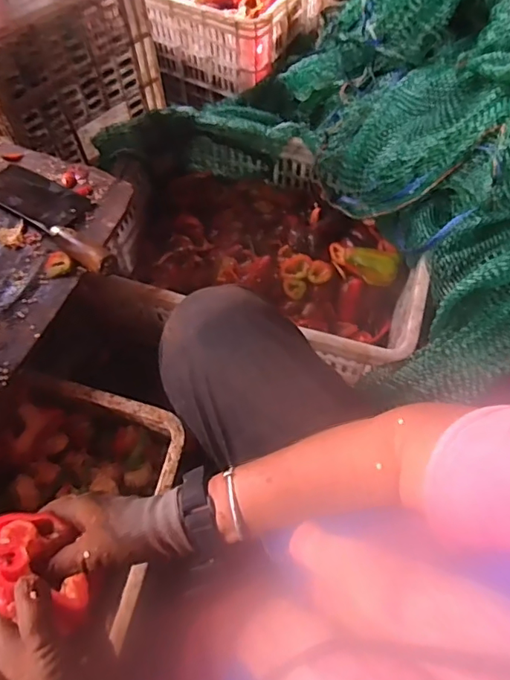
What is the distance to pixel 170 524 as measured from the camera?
1.367 feet

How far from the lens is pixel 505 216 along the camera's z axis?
0.62 meters

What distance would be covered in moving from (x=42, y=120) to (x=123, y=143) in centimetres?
13.3

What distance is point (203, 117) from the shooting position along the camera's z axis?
0.87 m

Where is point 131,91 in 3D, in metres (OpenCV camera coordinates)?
(-0.217, -0.439, 0.885)

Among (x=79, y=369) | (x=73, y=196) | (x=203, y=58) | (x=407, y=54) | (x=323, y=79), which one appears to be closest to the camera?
(x=73, y=196)

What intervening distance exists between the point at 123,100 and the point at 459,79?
554mm

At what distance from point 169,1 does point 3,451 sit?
0.97 m

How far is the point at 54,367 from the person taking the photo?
0.92 meters

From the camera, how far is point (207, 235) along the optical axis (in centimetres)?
89.0

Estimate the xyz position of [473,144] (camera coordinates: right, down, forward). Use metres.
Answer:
(0.278, -0.248, 0.641)

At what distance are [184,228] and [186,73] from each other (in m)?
0.53

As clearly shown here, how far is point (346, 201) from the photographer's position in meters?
0.80

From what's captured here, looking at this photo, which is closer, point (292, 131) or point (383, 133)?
point (383, 133)

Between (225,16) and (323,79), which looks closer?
(323,79)

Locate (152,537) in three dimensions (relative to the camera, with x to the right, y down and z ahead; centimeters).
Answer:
(-8.4, 16.0, 41.9)

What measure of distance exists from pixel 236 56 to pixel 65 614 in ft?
3.60

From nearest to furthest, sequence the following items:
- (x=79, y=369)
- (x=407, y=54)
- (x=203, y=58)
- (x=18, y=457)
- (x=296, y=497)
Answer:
(x=296, y=497) < (x=18, y=457) < (x=407, y=54) < (x=79, y=369) < (x=203, y=58)

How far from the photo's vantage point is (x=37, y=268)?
63.6cm

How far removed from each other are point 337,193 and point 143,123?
34.4 cm

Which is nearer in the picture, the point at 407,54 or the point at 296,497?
the point at 296,497

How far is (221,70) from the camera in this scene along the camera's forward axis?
115.0 cm

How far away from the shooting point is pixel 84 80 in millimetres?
820
